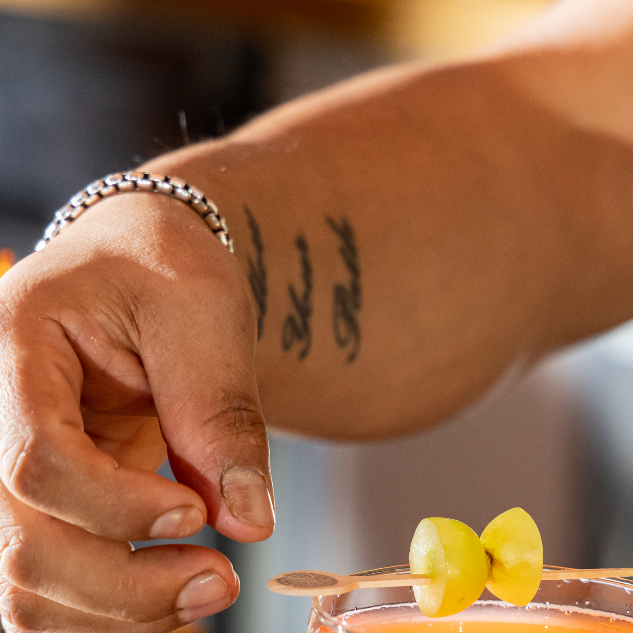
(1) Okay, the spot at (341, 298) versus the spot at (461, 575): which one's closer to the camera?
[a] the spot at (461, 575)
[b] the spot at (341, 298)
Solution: [a]
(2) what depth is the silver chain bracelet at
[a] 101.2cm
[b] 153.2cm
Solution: [a]
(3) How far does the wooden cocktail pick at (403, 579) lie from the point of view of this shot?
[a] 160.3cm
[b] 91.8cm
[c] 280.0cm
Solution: [b]
